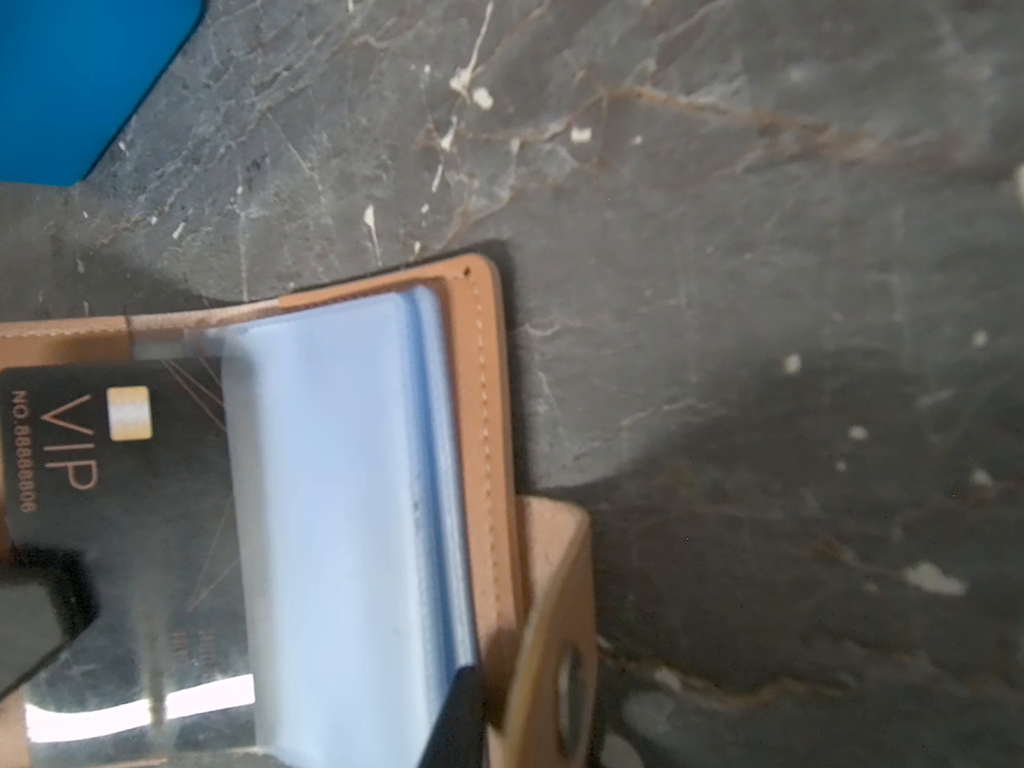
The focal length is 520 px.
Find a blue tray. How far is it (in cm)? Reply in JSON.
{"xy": [80, 11], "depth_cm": 11.5}
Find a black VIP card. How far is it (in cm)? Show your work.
Location: (115, 437)
Endpoints: (107, 364), (144, 758)
Apparent span = sqrt((144 - 107)^2 + (758 - 364)^2) = 396 px
True span ≈ 8.7 cm
Distance = focal length * true span / apparent span = 520 * 8.7 / 396 = 11.4 cm
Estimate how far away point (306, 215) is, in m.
0.118
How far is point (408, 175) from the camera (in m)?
0.105
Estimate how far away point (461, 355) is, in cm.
9.7
